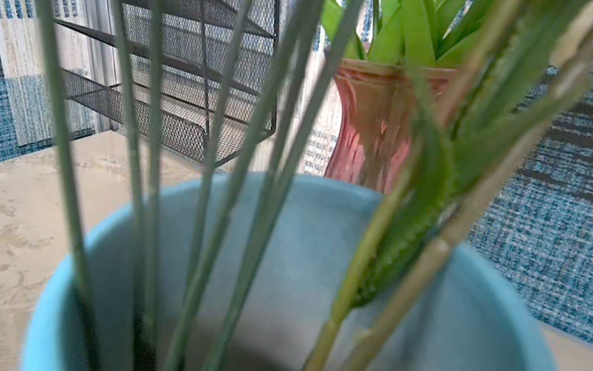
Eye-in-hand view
Input: which one is more distant pixel (353, 101) or pixel (583, 341)
Output: Pixel (583, 341)
Input: How far is pixel (446, 34) from me, looking through this camera?
Output: 0.222 metres
Input: What is the true 3D distance from pixel (578, 318) to pixel (353, 101)?
Output: 0.321 metres
